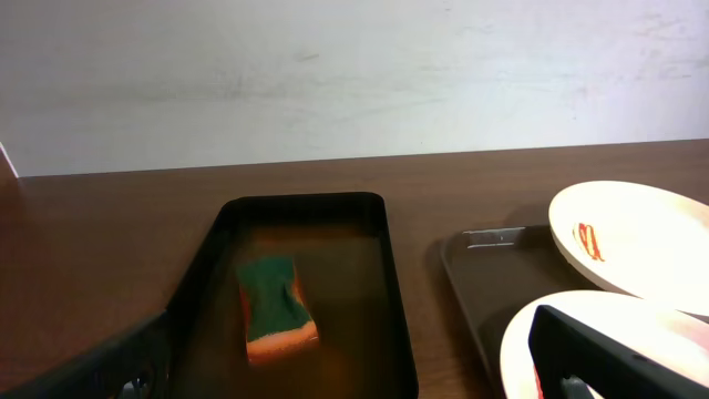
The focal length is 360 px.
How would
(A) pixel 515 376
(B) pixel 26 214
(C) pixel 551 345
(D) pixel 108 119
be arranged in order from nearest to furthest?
(C) pixel 551 345 < (A) pixel 515 376 < (B) pixel 26 214 < (D) pixel 108 119

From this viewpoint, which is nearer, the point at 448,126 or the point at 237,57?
the point at 237,57

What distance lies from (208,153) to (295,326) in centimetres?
42.1

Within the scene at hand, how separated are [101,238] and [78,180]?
229 mm

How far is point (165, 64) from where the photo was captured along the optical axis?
537 mm

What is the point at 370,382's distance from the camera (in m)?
0.261

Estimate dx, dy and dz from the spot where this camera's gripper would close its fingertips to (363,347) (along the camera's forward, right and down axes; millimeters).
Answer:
(193, 8, 84)

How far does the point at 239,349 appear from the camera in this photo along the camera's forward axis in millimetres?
290

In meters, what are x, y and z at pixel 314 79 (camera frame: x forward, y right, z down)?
(0.559, -0.064, -0.189)

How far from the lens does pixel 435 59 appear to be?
0.555 meters

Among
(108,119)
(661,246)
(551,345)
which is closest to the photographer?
(551,345)

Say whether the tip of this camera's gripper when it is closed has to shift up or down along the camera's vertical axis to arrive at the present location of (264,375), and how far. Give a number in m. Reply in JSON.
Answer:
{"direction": "down", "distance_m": 0.098}

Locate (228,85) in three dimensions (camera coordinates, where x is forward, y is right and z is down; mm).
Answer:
(557, -196, -178)

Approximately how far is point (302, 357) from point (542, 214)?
0.343 meters

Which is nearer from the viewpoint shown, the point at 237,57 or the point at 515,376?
the point at 515,376

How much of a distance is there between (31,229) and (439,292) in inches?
20.52

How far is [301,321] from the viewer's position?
28.7cm

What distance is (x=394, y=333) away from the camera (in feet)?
0.975

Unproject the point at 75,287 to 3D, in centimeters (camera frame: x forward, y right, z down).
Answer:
(36.7, -28.8, 9.0)

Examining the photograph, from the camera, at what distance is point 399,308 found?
303mm

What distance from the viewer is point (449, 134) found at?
0.618 meters

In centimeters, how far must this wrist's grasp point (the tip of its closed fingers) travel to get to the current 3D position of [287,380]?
20.2

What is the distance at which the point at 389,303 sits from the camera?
1.072ft

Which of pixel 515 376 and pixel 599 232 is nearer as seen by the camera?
pixel 515 376

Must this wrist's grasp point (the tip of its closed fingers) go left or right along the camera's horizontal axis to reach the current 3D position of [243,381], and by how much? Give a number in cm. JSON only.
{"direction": "left", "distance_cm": 8.2}

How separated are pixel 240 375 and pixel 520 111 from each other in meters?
0.570

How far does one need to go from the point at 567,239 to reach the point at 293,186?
36.2cm
